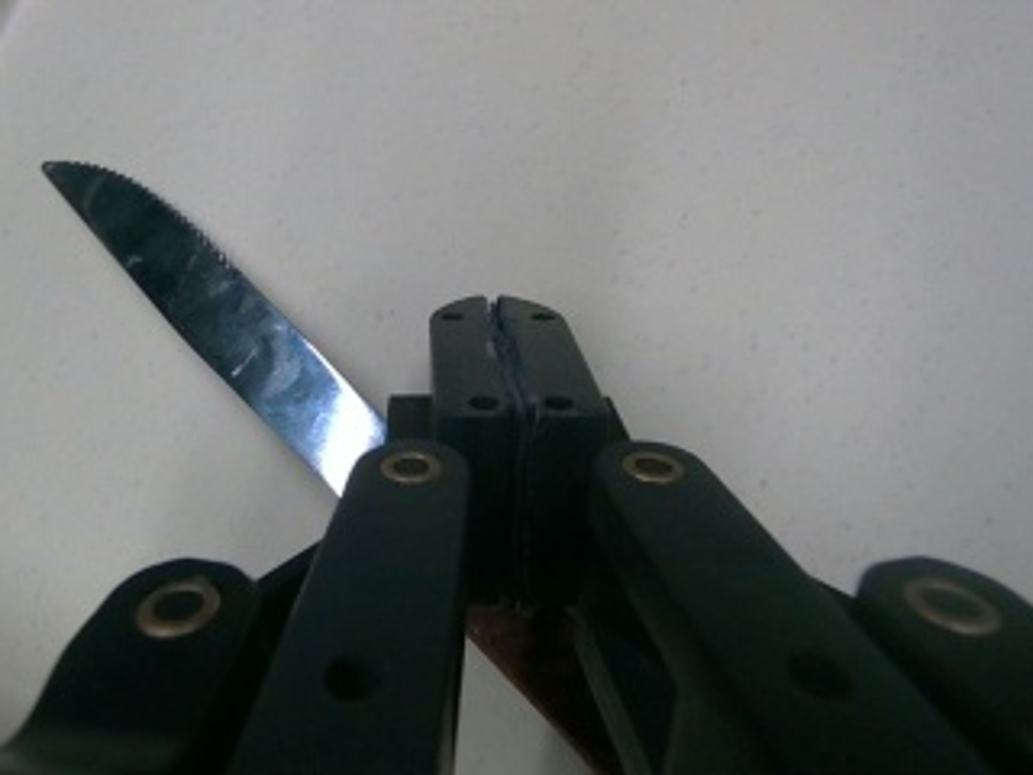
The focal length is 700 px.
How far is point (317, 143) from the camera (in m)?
0.13
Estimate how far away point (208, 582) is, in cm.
6.2
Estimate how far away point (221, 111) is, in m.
0.13
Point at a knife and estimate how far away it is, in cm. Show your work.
Pixel: (221, 318)
Edge pixels: (181, 336), (244, 276)
Apparent span = √((244 - 181)² + (336 - 276)²) = 87 px
True span ≈ 1.5 cm
Distance from the camera = focal length × true span / apparent span = 700 × 1.5 / 87 = 12.1 cm
